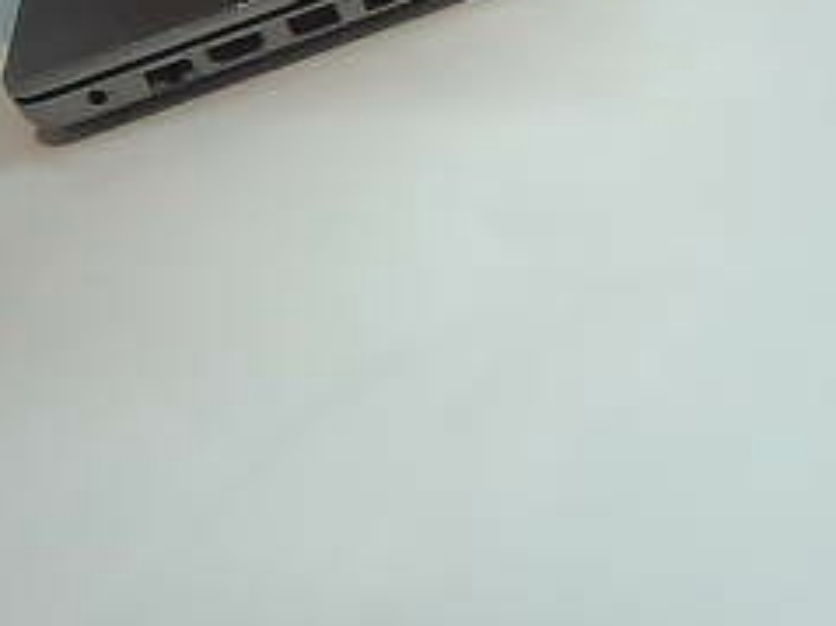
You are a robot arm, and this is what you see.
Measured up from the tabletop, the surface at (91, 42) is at 0.02 m.
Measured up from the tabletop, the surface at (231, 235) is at 0.00 m.
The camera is 0.21 m above the tabletop.
